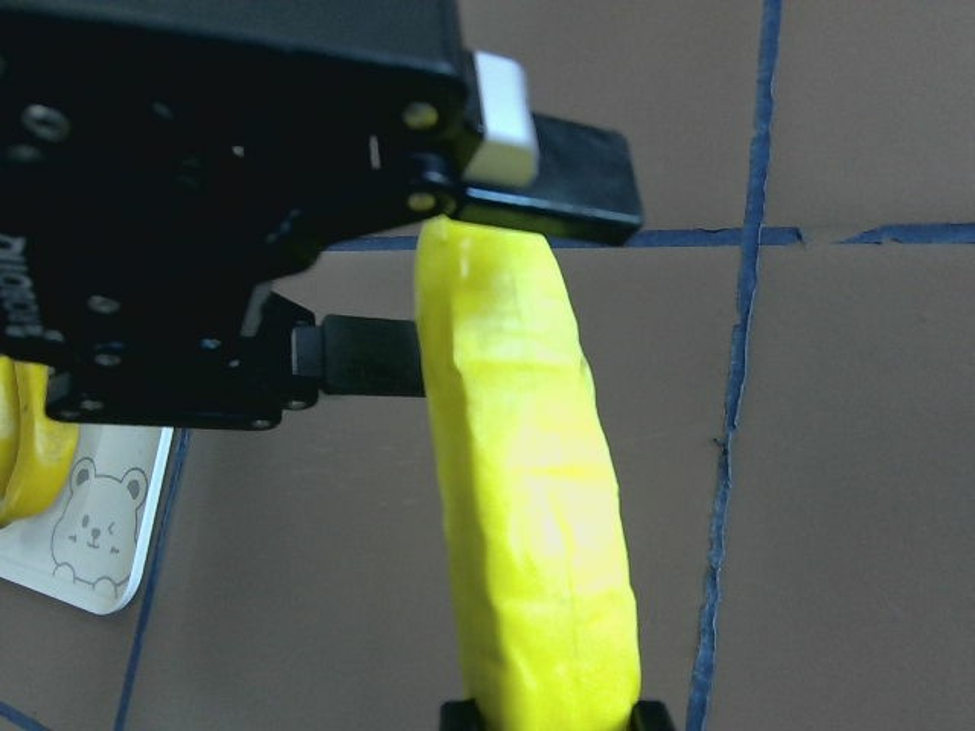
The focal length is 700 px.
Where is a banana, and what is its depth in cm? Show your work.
Location: (540, 571)
Edge pixels: (441, 486), (611, 464)
Size in pixels = √((611 - 441)² + (486 - 464)²) = 171 px
Real size ≈ 3.4 cm
Depth = focal length × real size / size in pixels = 700 × 3.4 / 171 = 13.9 cm
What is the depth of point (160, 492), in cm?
54.1
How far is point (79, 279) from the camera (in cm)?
12.0
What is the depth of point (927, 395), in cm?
31.9
